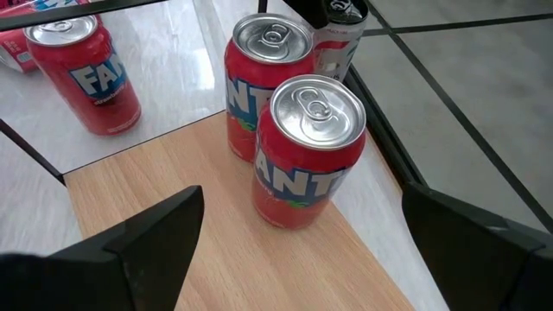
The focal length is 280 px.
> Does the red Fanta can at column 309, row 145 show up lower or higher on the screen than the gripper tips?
higher
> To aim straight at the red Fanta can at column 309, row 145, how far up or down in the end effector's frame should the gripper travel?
0.9cm up
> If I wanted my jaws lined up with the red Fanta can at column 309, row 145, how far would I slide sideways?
0.7cm to the right
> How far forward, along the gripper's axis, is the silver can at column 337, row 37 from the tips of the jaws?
~17.6cm
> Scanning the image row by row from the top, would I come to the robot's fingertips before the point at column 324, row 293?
yes
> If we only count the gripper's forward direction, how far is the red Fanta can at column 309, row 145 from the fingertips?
~4.4cm
